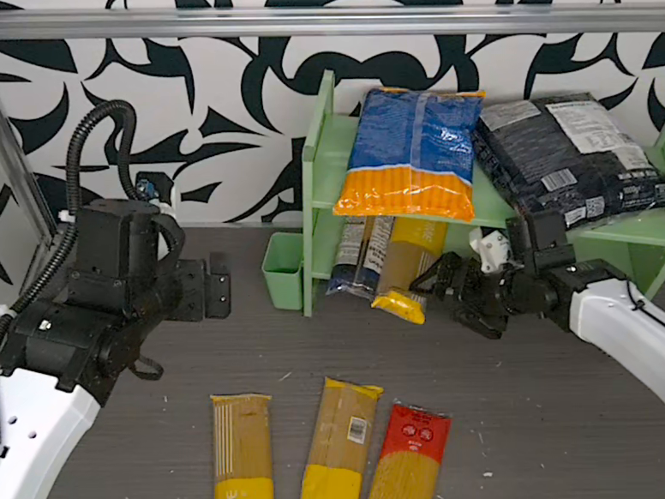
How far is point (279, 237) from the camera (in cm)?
107.6
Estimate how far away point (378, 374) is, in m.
1.026
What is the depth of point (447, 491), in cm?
90.5
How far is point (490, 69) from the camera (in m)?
1.038
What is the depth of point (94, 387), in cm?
47.9
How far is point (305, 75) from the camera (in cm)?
103.4
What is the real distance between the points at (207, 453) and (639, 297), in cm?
60.8
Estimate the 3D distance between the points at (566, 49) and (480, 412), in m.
0.579
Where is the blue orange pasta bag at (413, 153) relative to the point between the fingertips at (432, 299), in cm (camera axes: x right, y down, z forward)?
-3.6, -19.4, -6.8
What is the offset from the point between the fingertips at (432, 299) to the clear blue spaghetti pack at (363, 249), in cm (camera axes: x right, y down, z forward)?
-9.4, -7.6, 6.0
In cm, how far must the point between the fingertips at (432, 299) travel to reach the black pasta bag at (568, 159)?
25.9
